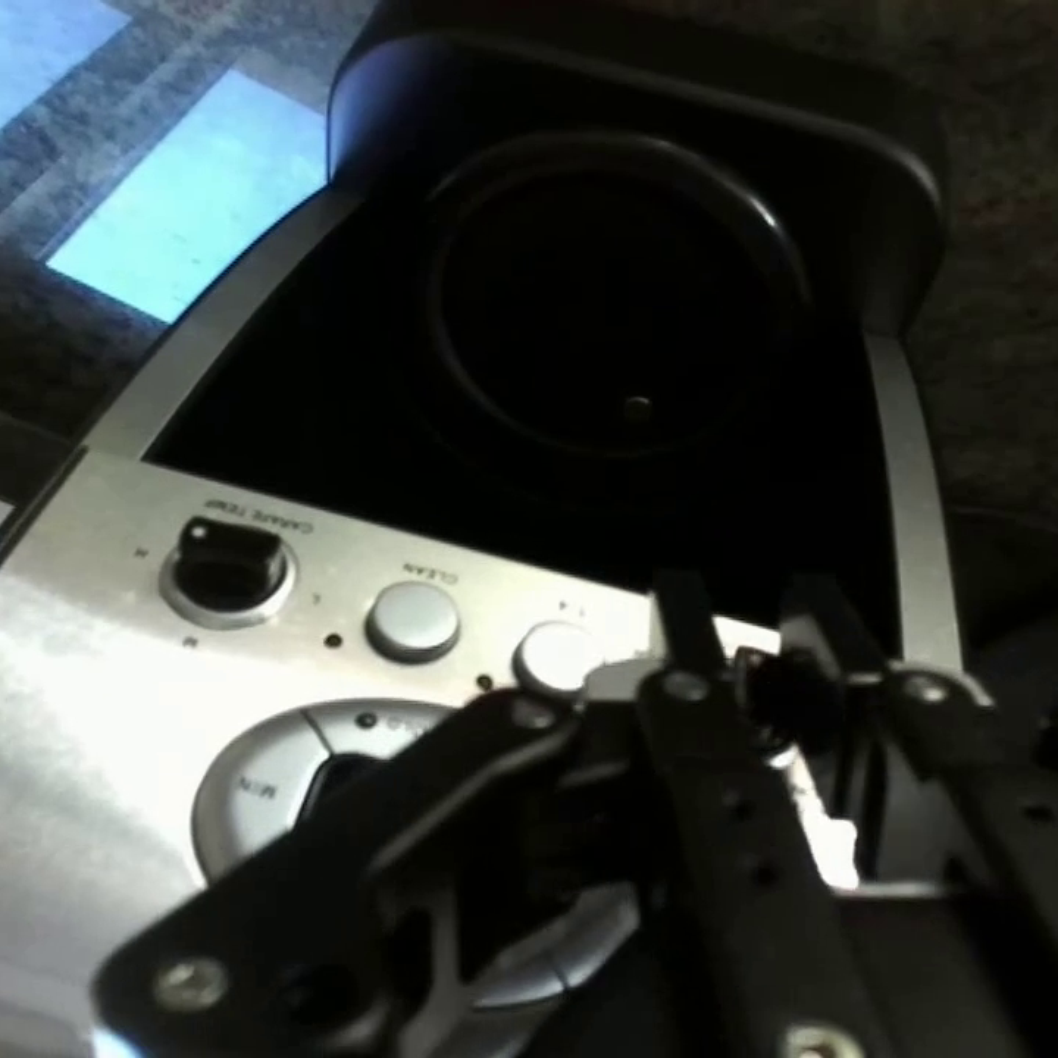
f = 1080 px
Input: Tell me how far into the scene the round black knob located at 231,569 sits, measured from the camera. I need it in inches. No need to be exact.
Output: Around 7 inches
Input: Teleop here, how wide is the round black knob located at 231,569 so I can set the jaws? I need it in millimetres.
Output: Around 19 millimetres
